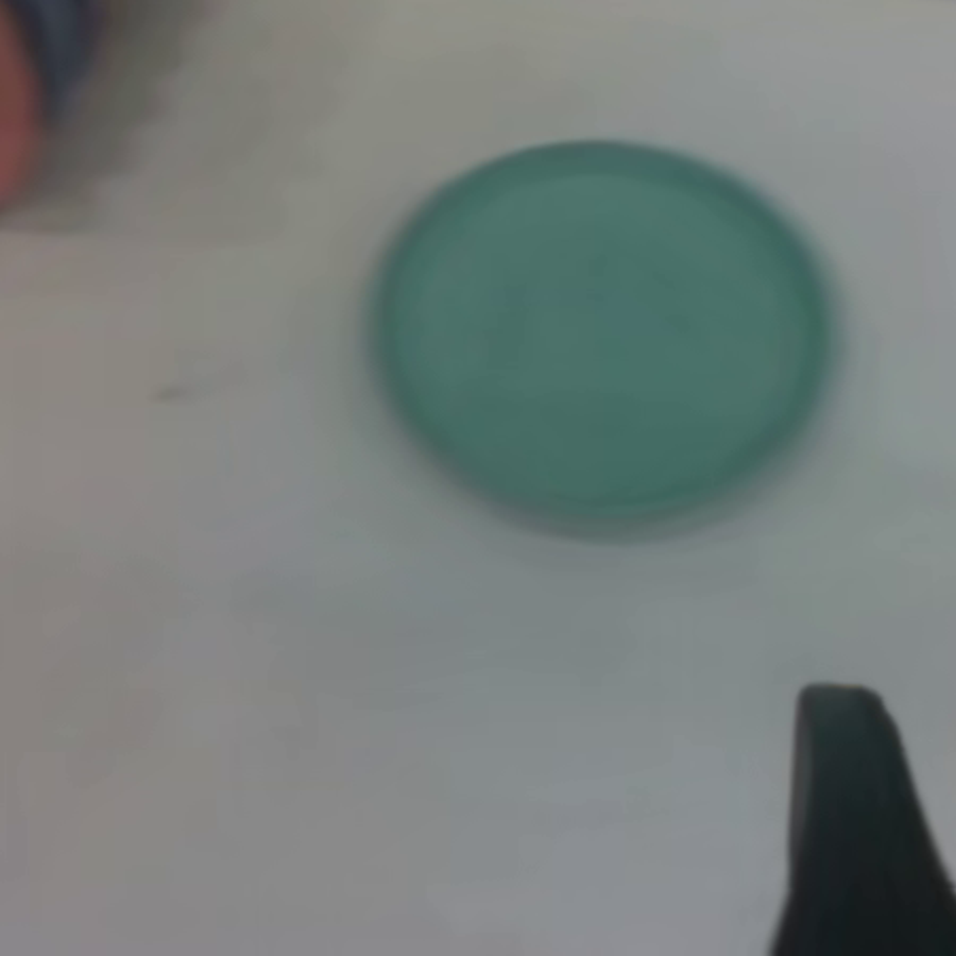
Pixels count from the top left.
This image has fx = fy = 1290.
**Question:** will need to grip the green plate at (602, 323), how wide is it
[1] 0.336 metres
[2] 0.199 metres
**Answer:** [2]

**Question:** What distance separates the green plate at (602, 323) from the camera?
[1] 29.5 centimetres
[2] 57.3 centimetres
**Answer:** [2]

